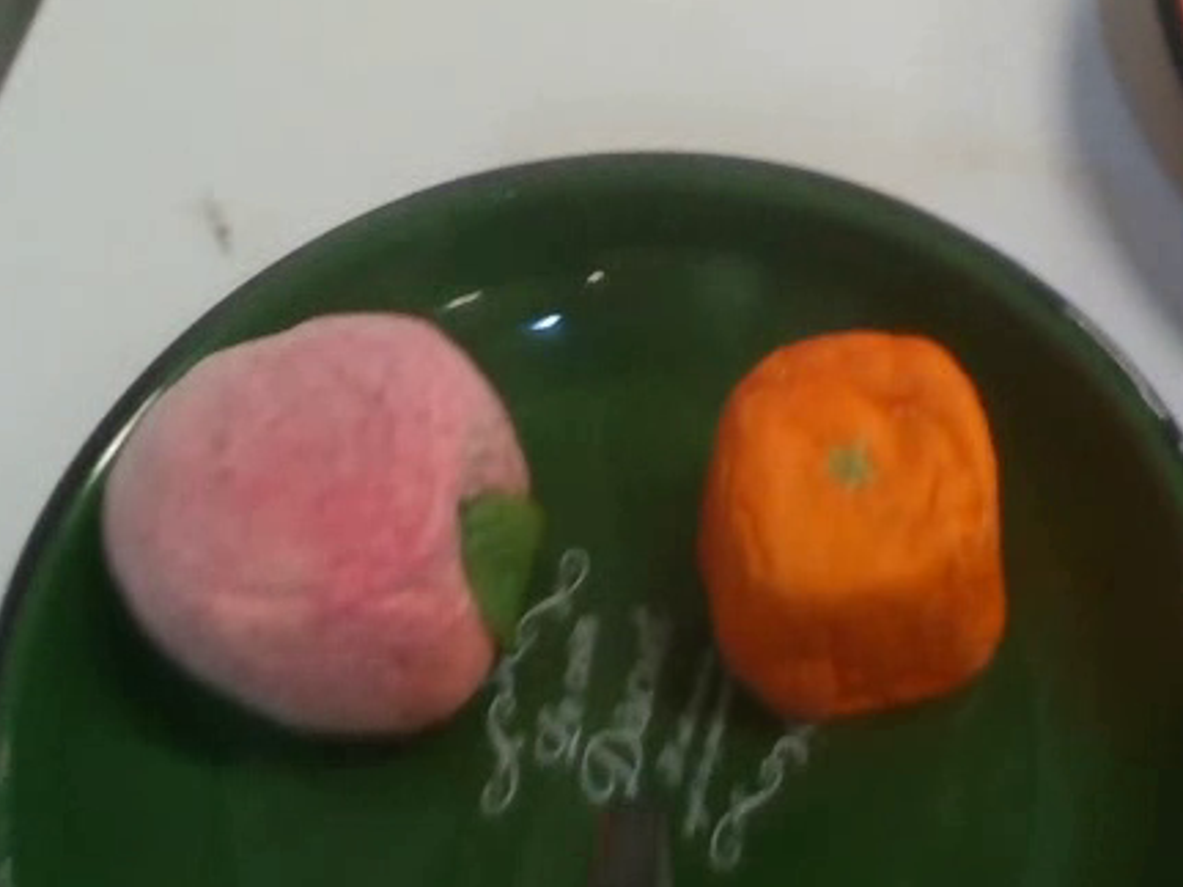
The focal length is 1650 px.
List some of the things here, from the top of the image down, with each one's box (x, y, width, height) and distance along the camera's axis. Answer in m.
1. pink toy peach: [102, 313, 439, 420]; 0.273 m
2. orange toy fruit: [700, 330, 307, 389]; 0.280 m

